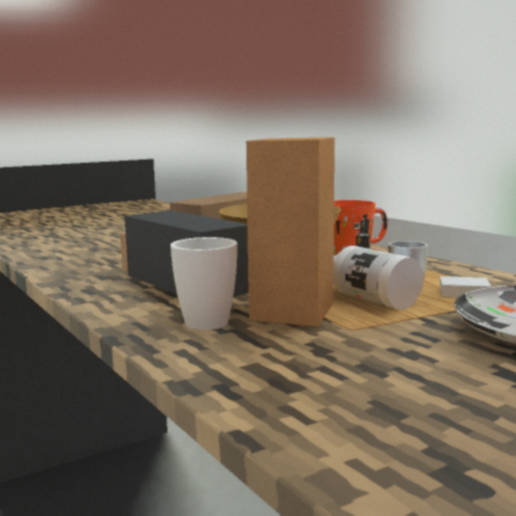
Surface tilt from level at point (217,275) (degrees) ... 84
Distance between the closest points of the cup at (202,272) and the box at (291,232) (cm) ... 1.3
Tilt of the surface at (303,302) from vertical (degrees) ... 0
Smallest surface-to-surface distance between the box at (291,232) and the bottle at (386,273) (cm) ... 2.0
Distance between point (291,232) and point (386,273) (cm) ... 13.8
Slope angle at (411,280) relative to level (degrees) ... 90
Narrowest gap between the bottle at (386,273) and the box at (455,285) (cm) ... 5.0
